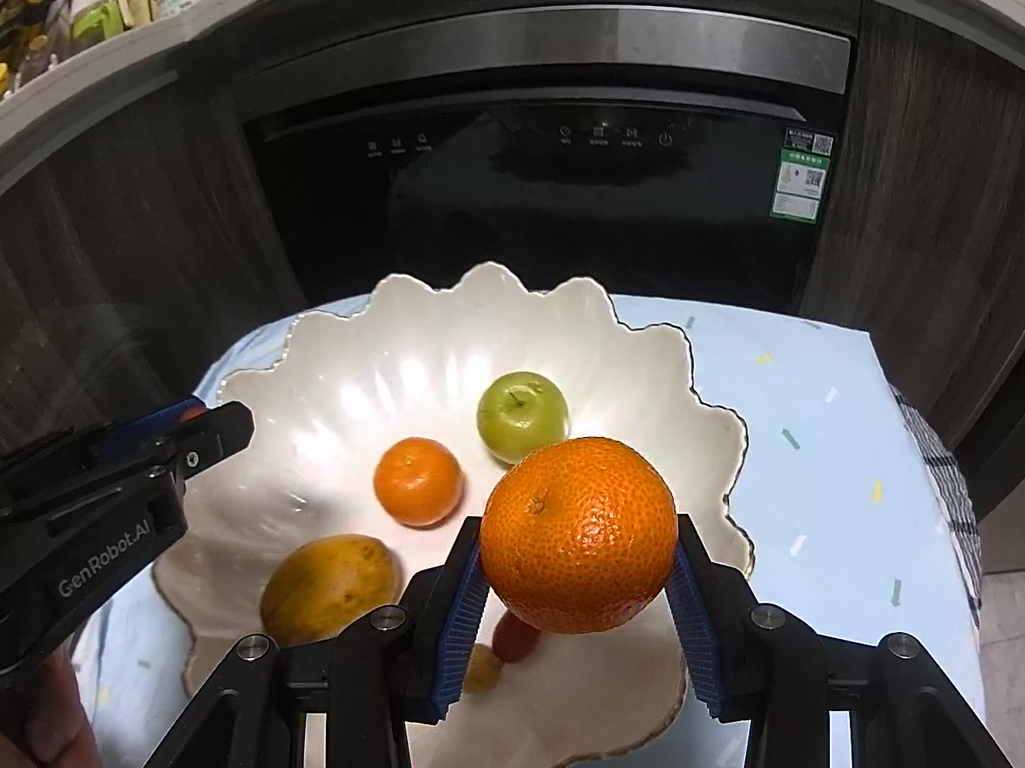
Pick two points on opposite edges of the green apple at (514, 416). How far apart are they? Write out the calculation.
Actual span: about 4.6 cm
Opposite edges: (479, 433), (561, 394)
Apparent span = sqrt((561 - 479)^2 + (433 - 394)^2) = 91 px
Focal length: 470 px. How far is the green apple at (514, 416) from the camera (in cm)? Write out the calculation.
Depth = focal length * actual span / apparent span = 470 * 4.6 / 91 = 23.8 cm
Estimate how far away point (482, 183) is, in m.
0.398
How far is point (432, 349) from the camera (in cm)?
28.4
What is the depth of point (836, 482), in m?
0.242
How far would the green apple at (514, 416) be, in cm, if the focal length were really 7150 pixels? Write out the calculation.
Depth = focal length * actual span / apparent span = 7150 * 4.6 / 91 = 361.4 cm
